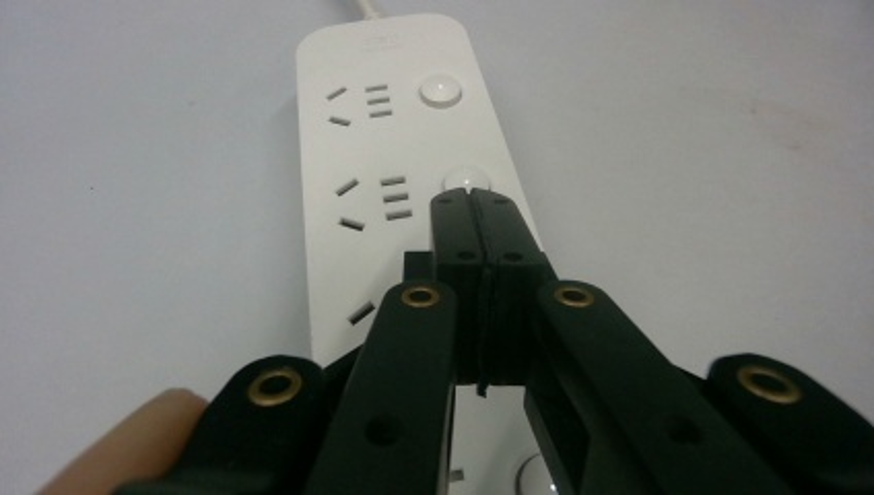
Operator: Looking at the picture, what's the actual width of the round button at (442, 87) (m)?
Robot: About 0.014 meters, judging by the image.
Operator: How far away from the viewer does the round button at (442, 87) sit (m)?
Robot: Estimated at 0.160 meters.
